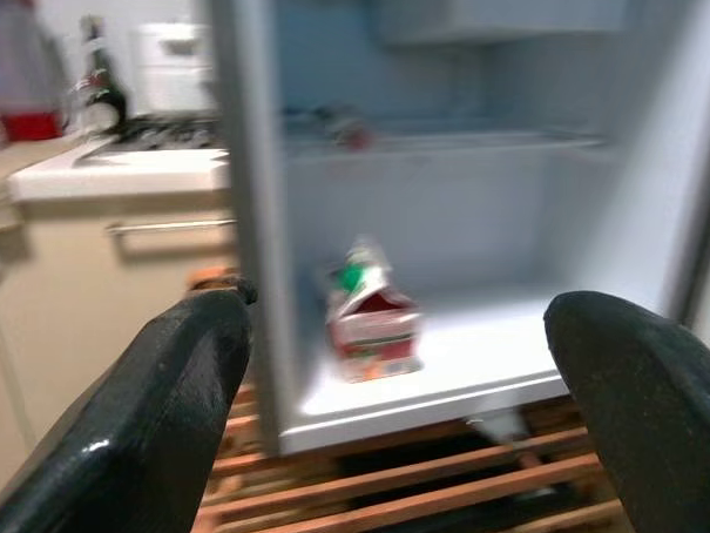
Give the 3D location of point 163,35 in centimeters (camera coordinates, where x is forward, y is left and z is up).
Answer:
(88.7, 36.0, 43.5)

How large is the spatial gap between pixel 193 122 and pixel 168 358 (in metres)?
0.969

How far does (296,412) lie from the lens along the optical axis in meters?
0.387

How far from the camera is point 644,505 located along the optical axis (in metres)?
0.072

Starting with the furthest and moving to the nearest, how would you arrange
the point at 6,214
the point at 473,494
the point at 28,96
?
the point at 28,96, the point at 6,214, the point at 473,494

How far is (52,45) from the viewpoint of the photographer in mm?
926

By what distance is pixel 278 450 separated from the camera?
392 mm

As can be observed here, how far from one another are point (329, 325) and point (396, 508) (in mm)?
165

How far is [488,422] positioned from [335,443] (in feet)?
0.451

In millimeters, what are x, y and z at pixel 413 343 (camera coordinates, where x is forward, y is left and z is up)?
(416, -52, -67)

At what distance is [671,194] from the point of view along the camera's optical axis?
41.4cm

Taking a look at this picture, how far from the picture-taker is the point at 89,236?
70.9 centimetres

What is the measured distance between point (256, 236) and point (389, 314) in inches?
5.26

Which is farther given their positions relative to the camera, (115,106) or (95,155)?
(115,106)

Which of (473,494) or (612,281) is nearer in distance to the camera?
(473,494)

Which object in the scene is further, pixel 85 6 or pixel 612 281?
pixel 85 6

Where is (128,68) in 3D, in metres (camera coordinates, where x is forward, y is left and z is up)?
(0.956, 0.459, 0.401)

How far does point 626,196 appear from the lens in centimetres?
45.9

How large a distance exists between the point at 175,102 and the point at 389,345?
746 millimetres

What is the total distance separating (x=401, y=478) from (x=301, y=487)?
86mm

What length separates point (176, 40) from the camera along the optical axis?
889mm

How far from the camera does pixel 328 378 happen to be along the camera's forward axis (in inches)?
16.72

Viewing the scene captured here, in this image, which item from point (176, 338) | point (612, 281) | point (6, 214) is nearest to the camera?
point (176, 338)
